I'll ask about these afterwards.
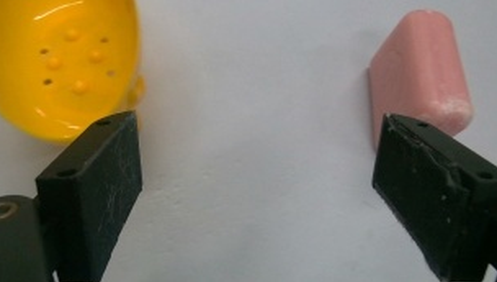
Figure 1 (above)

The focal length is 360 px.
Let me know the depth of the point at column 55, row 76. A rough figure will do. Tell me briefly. Somewhere near 18 cm.
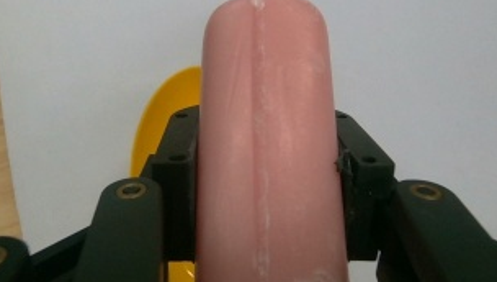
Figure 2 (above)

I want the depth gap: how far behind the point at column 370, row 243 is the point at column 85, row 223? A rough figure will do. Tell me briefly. Roughly 11 cm farther from the camera.
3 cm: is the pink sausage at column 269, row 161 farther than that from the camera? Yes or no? yes
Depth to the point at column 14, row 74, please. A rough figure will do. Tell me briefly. I'd estimate 23 cm.
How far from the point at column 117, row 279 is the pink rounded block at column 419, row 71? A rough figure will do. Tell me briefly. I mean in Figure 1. Roughly 18 cm in a straight line.
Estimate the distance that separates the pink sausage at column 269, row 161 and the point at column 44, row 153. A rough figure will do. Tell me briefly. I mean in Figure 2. They're about 18 cm apart.
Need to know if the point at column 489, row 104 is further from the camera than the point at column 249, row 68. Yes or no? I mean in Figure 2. yes
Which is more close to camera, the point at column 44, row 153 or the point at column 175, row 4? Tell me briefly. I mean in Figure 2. The point at column 44, row 153 is nearer the lens.
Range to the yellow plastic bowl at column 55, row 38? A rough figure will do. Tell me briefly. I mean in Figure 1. Roughly 19 cm from the viewpoint.
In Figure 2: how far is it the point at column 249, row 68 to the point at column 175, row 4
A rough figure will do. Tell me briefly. Roughly 18 cm.
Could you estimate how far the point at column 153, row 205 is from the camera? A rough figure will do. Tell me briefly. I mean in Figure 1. Around 18 cm.
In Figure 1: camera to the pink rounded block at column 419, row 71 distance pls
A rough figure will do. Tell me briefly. 19 cm, roughly.
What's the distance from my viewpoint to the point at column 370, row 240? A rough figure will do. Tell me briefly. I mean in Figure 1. 19 cm, roughly.
